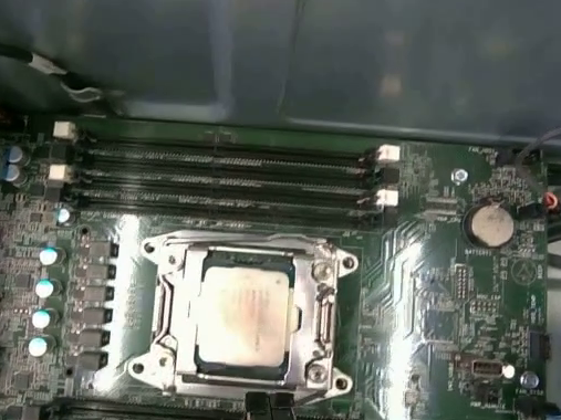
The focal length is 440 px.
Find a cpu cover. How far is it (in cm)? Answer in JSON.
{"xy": [322, 305], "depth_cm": 20.0}
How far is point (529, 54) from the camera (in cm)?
13.9
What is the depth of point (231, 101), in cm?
19.4
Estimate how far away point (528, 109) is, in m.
0.18
